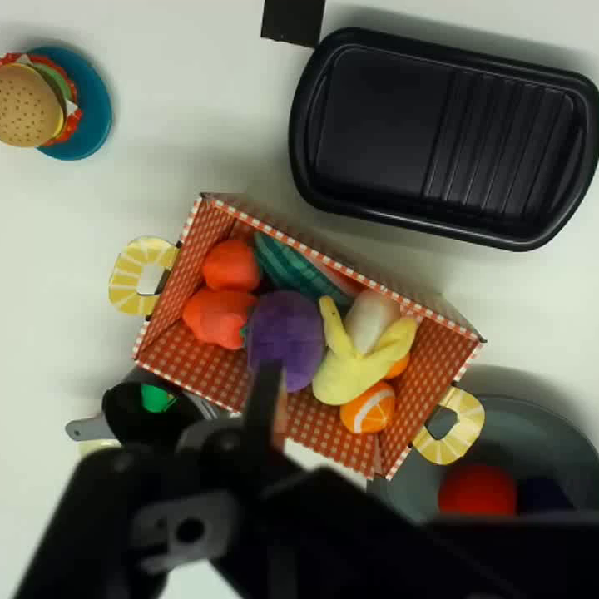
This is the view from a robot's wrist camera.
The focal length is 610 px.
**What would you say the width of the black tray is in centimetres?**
15.4 centimetres

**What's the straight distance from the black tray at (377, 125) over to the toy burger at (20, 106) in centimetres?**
30.0 centimetres

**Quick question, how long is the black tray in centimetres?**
26.5 centimetres

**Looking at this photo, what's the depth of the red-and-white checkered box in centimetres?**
55.6 centimetres

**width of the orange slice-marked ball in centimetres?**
5.5 centimetres

